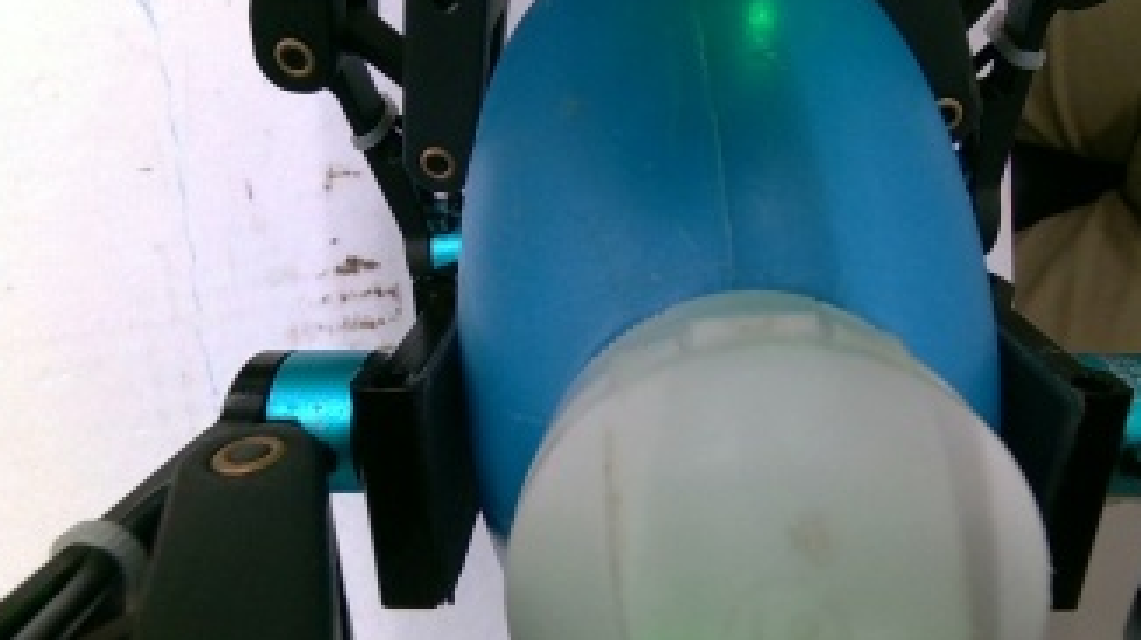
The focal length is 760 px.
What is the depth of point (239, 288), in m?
0.284
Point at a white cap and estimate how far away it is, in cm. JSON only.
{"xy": [778, 554], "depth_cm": 5.4}
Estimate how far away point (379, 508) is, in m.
0.082
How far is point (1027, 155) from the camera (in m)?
0.467
